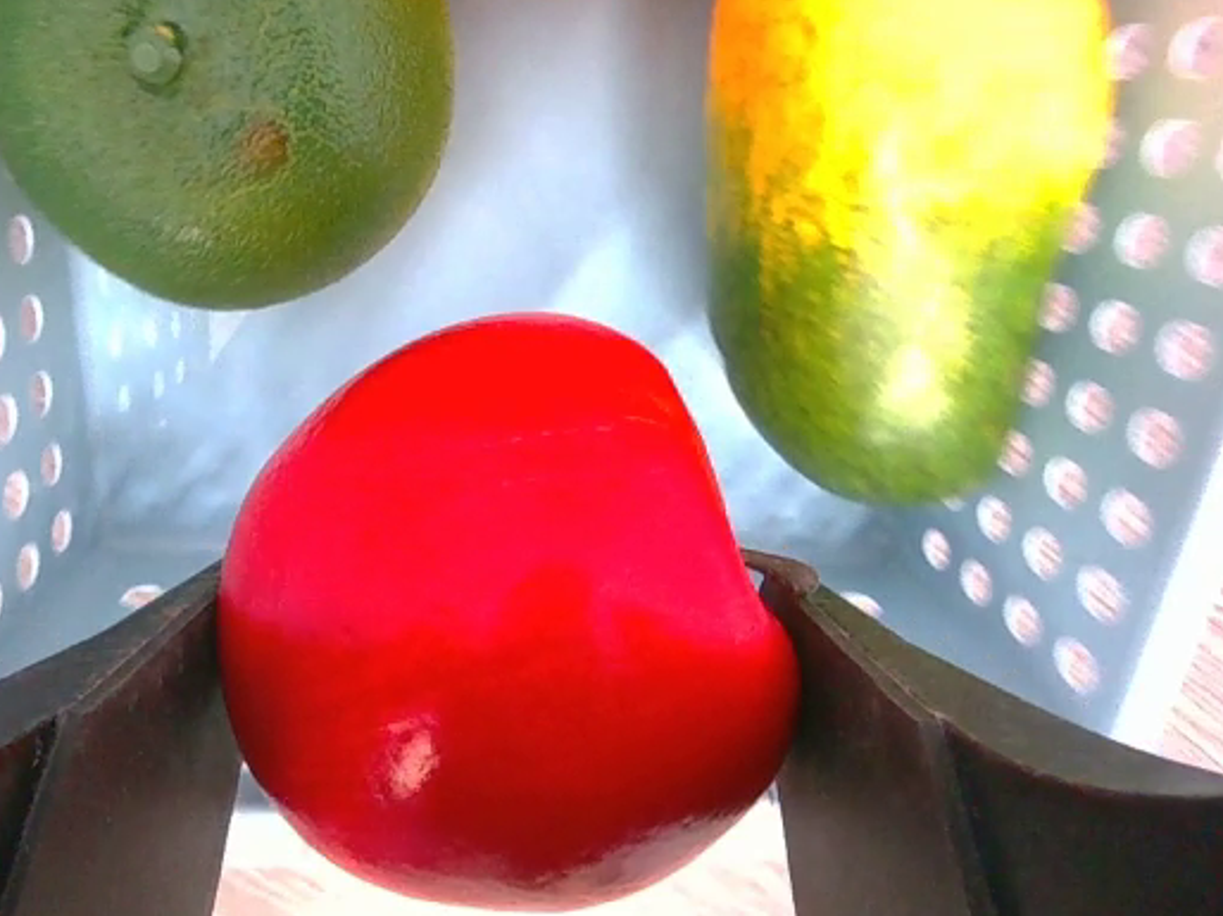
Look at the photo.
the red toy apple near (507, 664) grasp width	6.3 cm.
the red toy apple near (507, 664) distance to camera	9.8 cm.
